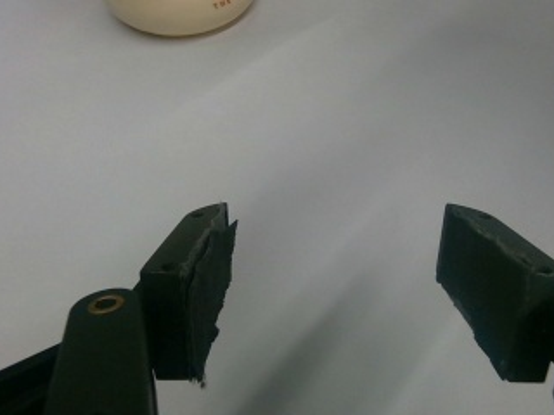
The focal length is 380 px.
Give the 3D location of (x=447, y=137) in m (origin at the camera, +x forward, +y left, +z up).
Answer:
(0.200, -0.094, 0.039)

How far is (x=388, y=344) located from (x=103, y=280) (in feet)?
0.407

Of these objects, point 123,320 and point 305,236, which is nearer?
point 123,320

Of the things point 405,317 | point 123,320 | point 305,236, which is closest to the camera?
point 123,320

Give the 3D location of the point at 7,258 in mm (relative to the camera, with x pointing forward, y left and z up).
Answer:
(175, 120, -23)

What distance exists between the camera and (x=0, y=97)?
0.226 m

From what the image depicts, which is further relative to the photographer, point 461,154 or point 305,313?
point 461,154

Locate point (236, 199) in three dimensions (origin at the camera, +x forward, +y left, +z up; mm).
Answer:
(186, 20, 4)

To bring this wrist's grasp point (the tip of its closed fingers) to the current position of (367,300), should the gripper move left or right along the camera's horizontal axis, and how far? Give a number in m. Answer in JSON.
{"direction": "right", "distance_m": 0.021}

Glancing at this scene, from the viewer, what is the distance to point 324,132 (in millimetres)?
205

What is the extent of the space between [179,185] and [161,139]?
33 mm

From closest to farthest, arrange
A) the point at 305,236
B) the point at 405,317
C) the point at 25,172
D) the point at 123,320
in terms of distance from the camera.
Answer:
1. the point at 123,320
2. the point at 405,317
3. the point at 305,236
4. the point at 25,172

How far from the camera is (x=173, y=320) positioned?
73 mm

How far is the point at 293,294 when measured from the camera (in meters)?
0.161

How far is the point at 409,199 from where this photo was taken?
0.182 meters

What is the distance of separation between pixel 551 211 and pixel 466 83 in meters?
0.092

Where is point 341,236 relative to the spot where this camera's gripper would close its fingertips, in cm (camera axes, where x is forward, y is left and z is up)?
(6.1, -1.3, -0.6)

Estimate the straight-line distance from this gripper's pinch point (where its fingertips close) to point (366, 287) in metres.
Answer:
0.059

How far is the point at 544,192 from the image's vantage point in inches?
7.10

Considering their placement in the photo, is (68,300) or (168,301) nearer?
(168,301)

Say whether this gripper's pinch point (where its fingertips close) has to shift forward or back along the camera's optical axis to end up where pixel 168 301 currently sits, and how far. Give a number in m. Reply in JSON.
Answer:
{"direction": "back", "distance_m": 0.040}

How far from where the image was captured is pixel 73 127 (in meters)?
0.213

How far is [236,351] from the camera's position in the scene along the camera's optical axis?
0.150 meters

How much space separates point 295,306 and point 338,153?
8.5cm

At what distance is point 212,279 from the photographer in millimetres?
87

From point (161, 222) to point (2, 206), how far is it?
0.078 metres

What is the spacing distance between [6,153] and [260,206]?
139mm
